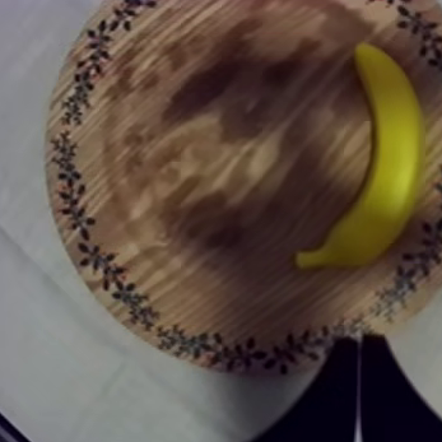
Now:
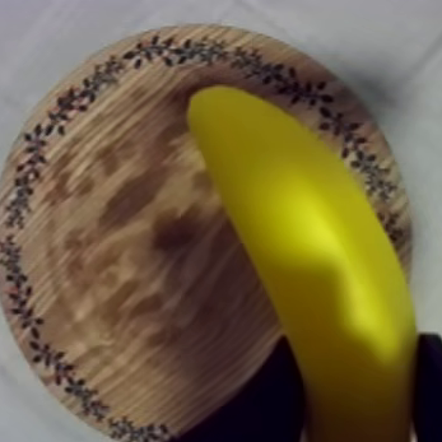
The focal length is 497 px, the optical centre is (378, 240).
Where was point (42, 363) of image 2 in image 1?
[90, 267]
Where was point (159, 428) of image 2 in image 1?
[213, 338]
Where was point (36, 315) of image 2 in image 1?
[87, 215]
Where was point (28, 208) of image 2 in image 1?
[87, 104]
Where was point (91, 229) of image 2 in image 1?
[153, 125]
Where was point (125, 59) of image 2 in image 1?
out of view
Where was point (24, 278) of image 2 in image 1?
[78, 176]
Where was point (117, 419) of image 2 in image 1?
[167, 328]
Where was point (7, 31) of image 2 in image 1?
out of view
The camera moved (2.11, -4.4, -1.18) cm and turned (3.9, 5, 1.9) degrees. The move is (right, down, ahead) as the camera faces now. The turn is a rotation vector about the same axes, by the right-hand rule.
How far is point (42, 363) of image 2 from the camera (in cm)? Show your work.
Same point in image 1: (90, 267)
Lens distortion: too large to triangulate
Depth by eye ≈ 28.7 cm
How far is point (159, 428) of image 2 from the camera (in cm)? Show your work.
Same point in image 1: (213, 338)
Lens distortion: too large to triangulate
Depth by eye ≈ 30.7 cm
